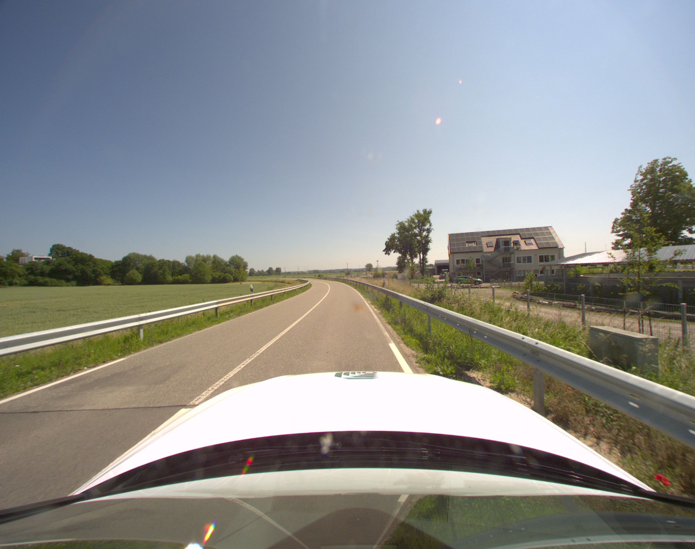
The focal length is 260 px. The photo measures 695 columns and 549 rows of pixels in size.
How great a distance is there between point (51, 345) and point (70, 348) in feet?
6.15

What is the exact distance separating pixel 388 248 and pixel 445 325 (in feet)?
216

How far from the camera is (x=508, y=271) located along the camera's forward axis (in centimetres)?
5300

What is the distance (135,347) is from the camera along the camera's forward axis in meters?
6.22

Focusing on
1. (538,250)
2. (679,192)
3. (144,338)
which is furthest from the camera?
(538,250)

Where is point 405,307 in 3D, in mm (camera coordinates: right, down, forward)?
(2132, 1368, 10372)

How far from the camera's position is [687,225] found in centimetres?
3028

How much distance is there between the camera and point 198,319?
454 inches

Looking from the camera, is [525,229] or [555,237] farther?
[525,229]

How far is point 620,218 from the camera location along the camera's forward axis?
31875 millimetres

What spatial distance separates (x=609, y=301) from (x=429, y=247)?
156 feet

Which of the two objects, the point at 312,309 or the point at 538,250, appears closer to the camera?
the point at 312,309

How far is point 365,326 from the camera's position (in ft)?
25.8

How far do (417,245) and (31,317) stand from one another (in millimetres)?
64122

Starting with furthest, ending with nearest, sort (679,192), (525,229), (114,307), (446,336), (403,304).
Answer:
(525,229) > (679,192) > (114,307) > (403,304) > (446,336)

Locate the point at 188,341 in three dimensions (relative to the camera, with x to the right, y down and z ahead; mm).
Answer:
(-4305, 1783, 6823)

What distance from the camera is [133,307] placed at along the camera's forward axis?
26590 mm

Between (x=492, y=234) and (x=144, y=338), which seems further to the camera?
(x=492, y=234)

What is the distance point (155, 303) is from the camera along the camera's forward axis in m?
30.9

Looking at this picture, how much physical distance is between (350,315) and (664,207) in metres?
40.6

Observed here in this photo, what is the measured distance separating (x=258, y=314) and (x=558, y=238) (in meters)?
57.1

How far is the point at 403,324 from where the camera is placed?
25.5 ft

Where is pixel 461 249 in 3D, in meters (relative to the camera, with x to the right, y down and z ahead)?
(22.28, -4.72, 53.18)
